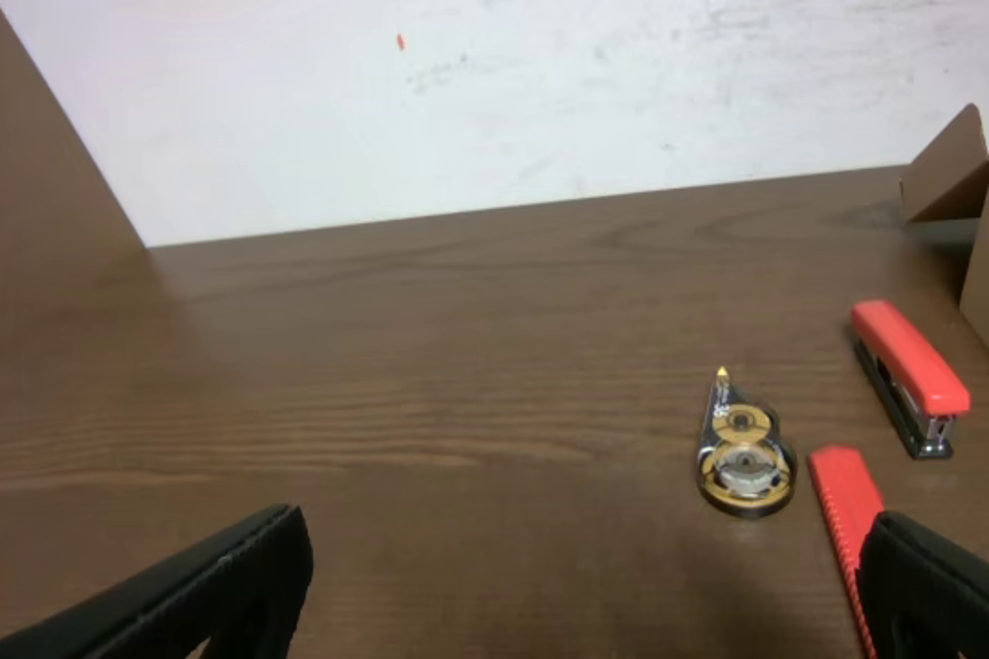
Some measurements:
Counting only the direction the gripper points, the red stapler near x=920, y=390 is ahead of the jaw tips by 6.3 inches.
To reach the red stapler near x=920, y=390, the hand has to go right.
